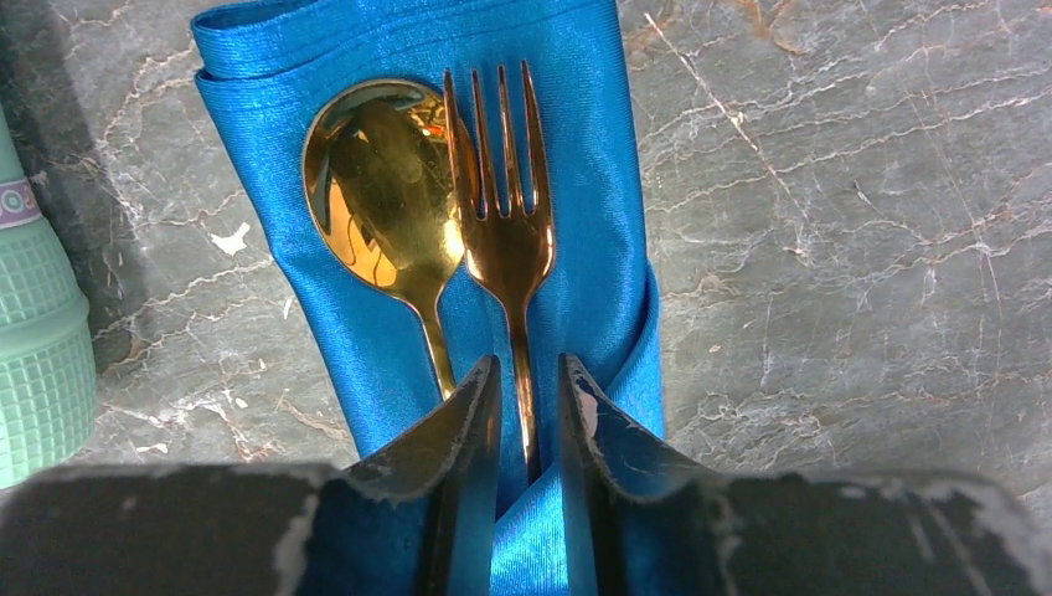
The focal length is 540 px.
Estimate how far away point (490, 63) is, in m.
0.126
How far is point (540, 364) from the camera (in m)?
0.150
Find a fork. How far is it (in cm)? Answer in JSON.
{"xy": [509, 239], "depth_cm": 13.5}
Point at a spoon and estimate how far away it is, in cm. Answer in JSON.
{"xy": [377, 173], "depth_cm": 12.7}
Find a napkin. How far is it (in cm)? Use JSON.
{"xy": [290, 50], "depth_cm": 11.7}
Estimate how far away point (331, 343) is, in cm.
14.3
